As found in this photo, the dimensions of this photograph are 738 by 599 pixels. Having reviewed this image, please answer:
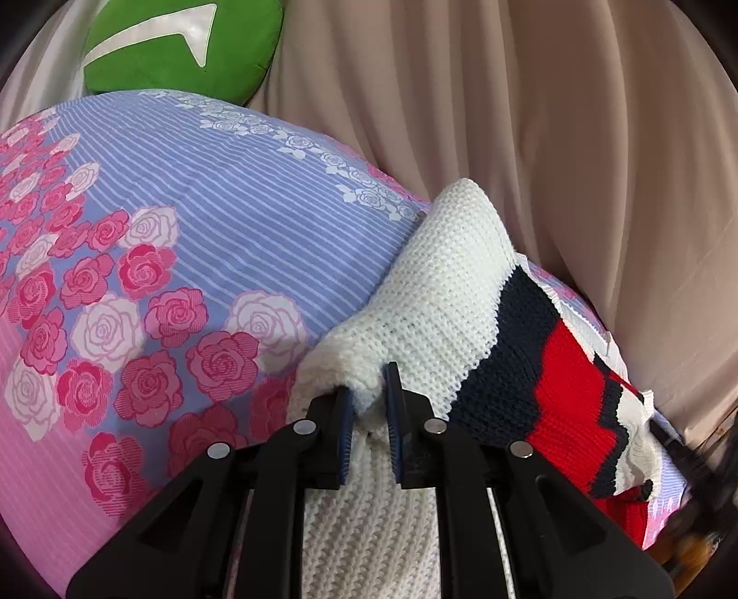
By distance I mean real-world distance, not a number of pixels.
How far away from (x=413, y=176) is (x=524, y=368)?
0.923 ft

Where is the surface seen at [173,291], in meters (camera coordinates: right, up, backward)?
(-0.088, 0.005, -0.108)

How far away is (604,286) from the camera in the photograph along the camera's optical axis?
275mm

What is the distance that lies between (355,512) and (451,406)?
6.0cm

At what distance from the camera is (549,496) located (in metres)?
0.047

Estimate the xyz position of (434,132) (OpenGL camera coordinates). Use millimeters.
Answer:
(79, 199, -284)

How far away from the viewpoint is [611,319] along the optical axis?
295 mm

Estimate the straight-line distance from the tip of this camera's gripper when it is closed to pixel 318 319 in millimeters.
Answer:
35

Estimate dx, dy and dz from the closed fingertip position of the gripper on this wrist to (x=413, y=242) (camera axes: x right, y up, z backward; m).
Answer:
(0.026, 0.067, -0.022)

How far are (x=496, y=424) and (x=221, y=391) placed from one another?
12.2 centimetres

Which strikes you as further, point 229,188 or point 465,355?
point 229,188

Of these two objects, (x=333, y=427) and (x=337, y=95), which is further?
(x=337, y=95)

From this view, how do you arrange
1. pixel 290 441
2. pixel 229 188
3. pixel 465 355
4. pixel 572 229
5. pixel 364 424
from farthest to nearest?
1. pixel 572 229
2. pixel 229 188
3. pixel 465 355
4. pixel 364 424
5. pixel 290 441

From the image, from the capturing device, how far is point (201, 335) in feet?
0.340

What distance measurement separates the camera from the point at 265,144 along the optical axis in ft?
0.602

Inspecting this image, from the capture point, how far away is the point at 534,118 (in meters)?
0.213

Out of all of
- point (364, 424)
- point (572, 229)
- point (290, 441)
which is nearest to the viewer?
point (290, 441)

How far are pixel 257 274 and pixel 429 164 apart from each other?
27.6 centimetres

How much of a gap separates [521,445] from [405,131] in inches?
13.41

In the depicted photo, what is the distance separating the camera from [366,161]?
0.335 metres

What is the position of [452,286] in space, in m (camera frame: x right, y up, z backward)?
(0.042, 0.008, -0.136)

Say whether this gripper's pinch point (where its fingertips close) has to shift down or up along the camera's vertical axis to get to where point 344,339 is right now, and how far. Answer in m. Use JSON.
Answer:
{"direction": "up", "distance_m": 0.021}

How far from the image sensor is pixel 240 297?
0.120m

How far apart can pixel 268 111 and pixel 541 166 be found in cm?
36.5

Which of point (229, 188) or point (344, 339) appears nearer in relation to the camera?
point (344, 339)

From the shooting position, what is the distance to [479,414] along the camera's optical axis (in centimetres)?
11.6

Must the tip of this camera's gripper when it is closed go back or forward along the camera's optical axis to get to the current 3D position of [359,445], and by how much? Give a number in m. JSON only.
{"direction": "back", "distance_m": 0.035}
